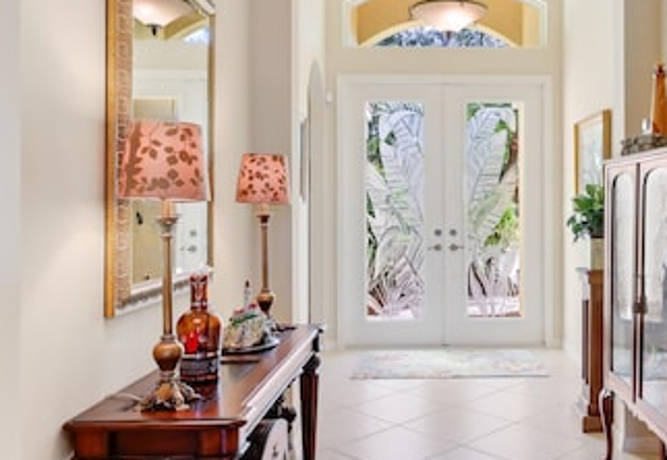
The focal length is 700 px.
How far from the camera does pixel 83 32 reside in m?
1.98

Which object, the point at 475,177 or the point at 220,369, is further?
the point at 475,177

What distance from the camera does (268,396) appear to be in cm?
229

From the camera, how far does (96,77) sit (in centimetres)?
206

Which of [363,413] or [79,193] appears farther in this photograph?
[363,413]

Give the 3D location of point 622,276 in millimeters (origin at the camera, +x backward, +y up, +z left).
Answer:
(-3234, -229, -1412)

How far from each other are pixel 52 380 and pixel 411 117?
4.97m

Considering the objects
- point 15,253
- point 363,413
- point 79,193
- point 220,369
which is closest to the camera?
point 15,253

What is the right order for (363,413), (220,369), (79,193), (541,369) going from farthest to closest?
(541,369) > (363,413) > (220,369) > (79,193)

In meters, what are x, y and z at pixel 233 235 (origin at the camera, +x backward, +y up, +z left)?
(-3.40, -0.02, 0.46)

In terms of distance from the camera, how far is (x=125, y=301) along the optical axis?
2.21 m

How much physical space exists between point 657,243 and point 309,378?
1699 millimetres

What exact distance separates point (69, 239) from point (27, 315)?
26cm

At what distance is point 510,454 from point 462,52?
3818 millimetres

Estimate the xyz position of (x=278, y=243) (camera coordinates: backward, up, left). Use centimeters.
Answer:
(-379, -7, 27)

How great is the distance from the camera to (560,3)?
19.7 ft

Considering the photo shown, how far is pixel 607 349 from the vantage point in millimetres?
3518

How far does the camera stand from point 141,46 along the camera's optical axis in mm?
2355

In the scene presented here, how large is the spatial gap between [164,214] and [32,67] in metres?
0.50

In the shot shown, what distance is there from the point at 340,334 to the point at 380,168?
5.17 feet

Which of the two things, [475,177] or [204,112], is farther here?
[475,177]

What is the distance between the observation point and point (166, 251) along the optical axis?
2066mm

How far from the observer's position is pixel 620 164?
3.21m
